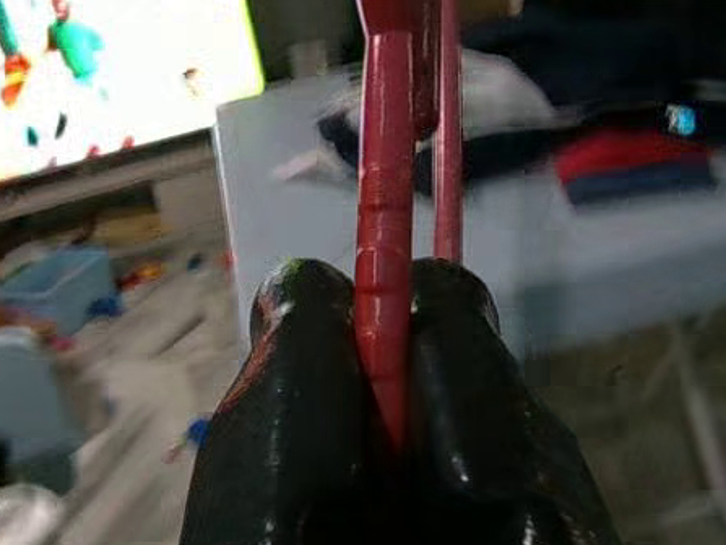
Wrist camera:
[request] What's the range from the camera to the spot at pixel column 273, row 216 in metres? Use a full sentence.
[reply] Along the camera's viewing axis, the spot at pixel column 273, row 216 is 0.447 meters out.
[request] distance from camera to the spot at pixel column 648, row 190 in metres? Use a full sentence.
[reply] The distance from the camera to the spot at pixel column 648, row 190 comes out to 0.385 meters.
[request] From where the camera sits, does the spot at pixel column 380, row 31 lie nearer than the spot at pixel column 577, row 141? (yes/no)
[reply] Yes
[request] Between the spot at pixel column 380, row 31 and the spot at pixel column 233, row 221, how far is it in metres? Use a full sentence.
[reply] Measured in 3D, the distance from the spot at pixel column 233, row 221 to the spot at pixel column 380, row 31 is 0.379 meters.
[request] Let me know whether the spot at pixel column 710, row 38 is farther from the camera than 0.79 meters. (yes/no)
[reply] No
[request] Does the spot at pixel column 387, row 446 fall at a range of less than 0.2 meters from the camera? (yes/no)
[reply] Yes
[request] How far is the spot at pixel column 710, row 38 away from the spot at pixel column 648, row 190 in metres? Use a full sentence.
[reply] The segment joining the spot at pixel column 710, row 38 and the spot at pixel column 648, row 190 has a length of 0.131 meters.
